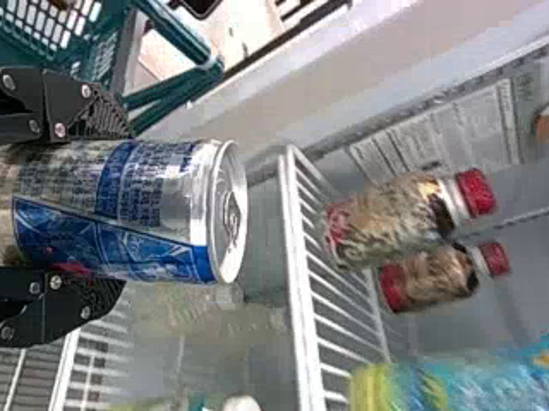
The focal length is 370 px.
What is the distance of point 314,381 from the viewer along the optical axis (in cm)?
22.9

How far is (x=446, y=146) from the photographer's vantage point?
379 mm

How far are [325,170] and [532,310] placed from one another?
326 millimetres

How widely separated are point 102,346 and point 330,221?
30.3 centimetres

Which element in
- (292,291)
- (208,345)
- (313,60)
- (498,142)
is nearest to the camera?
(292,291)

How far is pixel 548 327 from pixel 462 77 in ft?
1.125

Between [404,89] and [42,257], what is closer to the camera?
[42,257]

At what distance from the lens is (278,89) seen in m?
0.311

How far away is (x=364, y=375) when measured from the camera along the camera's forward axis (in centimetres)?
26.3

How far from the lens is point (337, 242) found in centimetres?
31.3

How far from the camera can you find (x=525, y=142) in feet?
1.242

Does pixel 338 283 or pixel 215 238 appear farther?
pixel 338 283

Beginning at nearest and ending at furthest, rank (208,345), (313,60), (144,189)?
(144,189)
(313,60)
(208,345)

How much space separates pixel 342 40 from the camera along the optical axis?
0.282 metres

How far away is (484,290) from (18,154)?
54.8 cm

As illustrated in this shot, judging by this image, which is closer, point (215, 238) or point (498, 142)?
point (215, 238)

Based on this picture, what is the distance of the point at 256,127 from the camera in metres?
0.339

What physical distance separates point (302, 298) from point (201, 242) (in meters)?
0.155

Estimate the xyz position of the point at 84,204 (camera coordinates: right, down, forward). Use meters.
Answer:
(-0.063, 0.000, 0.121)

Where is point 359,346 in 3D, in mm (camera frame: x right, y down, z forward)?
(71, 119, 318)

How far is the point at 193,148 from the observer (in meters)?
0.129

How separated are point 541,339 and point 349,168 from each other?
219 millimetres

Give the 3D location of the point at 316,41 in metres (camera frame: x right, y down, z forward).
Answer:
(0.032, -0.128, 0.292)
